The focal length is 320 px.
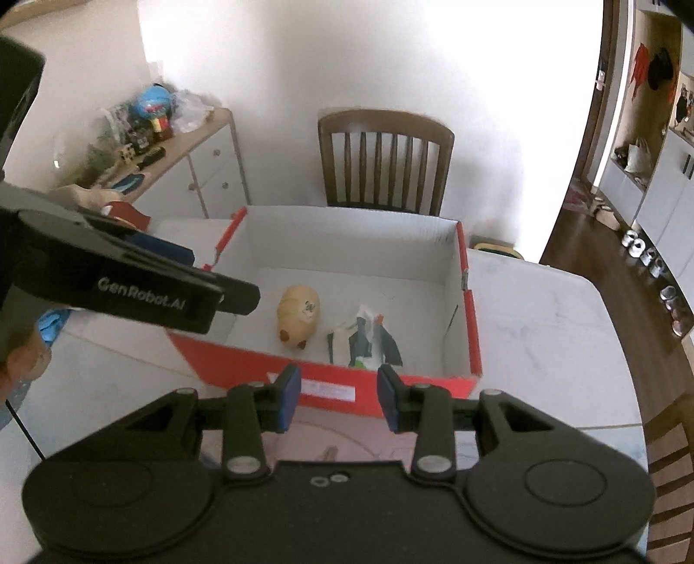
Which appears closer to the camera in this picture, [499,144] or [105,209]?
[105,209]

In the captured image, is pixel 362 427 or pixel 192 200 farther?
pixel 192 200

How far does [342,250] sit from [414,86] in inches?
30.61

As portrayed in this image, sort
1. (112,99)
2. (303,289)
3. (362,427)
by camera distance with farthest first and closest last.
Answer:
(112,99), (303,289), (362,427)

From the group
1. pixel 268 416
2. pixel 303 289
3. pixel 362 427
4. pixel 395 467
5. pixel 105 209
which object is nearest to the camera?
pixel 395 467

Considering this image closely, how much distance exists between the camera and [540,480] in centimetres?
4.5

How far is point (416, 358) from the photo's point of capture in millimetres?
364

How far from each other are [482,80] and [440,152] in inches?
11.56

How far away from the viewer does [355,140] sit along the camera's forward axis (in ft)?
3.388

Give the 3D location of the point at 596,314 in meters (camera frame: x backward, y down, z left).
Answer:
(-0.385, 0.030, -0.397)

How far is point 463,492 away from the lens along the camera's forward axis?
0.156ft

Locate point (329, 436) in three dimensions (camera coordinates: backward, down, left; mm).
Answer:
(-305, 143, 11)

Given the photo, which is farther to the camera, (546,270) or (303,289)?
(546,270)

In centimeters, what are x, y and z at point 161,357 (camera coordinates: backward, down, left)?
(-37.3, 8.2, 23.6)

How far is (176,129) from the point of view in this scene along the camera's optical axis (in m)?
0.931

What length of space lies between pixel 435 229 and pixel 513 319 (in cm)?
16.4

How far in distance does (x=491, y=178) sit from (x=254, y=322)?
1.024m

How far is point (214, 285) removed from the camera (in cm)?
12.3

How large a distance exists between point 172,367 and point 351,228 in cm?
28.9

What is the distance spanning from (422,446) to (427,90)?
1.080 meters

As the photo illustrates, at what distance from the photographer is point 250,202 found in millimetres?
1318

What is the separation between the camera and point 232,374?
0.985 ft

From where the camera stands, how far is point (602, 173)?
195.7 cm
